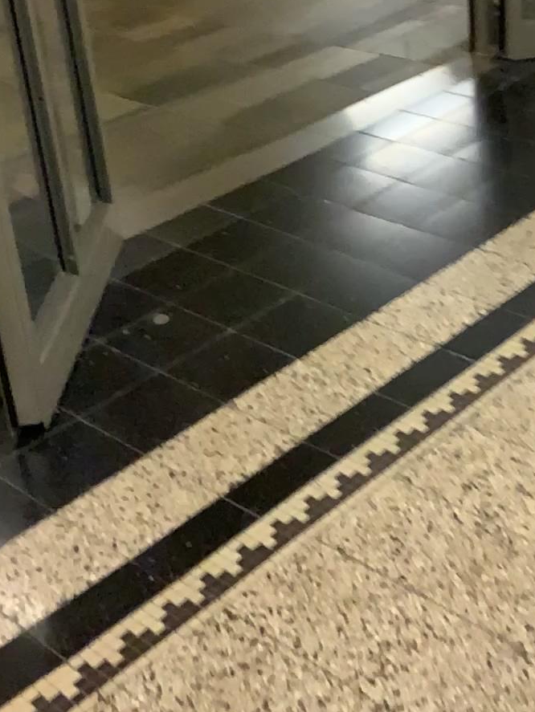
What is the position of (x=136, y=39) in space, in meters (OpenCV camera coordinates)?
(-0.48, -1.15, 4.62)

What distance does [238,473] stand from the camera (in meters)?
2.32

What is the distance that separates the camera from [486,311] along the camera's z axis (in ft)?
8.85

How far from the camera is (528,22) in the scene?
4181 millimetres

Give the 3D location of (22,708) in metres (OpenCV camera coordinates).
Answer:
(-0.34, 0.49, 1.90)

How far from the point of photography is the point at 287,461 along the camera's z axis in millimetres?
2331

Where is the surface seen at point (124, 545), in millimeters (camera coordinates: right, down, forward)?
(-232, 309, 2178)

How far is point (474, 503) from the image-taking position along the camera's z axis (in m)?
2.17

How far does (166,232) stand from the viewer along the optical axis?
125 inches

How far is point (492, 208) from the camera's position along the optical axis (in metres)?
3.12

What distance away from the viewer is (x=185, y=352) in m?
2.69

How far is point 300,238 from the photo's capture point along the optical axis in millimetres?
3080
